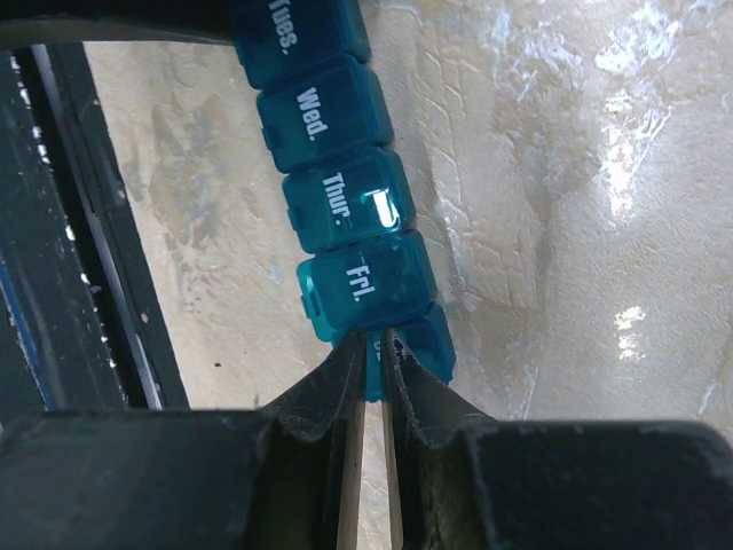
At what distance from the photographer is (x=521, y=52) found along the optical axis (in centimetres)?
14.1

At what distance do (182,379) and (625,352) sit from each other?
20.2 cm

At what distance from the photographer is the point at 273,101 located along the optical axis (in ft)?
0.48

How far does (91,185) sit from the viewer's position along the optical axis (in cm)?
21.9

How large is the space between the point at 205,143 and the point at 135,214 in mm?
55

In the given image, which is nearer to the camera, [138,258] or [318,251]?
[318,251]

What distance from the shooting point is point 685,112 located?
0.13m

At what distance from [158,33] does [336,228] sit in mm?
77

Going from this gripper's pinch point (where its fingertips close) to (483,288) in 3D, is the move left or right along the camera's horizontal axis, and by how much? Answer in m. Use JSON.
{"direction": "right", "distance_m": 0.041}

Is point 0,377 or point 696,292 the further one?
point 0,377

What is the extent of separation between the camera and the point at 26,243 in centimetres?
23.7

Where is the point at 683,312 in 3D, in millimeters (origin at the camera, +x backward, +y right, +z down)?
(-144, 99, 10)

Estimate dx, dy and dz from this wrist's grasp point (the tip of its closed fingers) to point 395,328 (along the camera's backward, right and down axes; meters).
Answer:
(-0.001, 0.008, -0.002)

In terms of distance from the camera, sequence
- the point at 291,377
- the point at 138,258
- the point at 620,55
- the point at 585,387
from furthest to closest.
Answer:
the point at 138,258, the point at 585,387, the point at 620,55, the point at 291,377

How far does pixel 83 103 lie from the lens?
20.8 cm

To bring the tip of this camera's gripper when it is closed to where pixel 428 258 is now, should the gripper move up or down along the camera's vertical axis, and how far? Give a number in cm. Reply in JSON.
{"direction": "up", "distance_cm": 2.7}

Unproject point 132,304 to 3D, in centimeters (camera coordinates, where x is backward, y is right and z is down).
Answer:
(-23.3, -12.7, 1.2)

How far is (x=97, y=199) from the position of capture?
22.1 centimetres

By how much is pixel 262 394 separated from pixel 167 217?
149mm

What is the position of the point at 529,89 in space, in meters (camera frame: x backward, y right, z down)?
(-0.143, 0.049, -0.061)

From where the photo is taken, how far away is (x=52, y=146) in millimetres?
219

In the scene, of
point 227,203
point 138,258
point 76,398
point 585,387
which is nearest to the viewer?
point 585,387

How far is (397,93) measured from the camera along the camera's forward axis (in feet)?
0.52

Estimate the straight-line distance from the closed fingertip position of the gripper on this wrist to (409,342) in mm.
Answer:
13

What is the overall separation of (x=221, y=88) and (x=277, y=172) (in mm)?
41

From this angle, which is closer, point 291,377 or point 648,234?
point 291,377

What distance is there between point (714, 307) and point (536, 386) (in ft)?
0.20
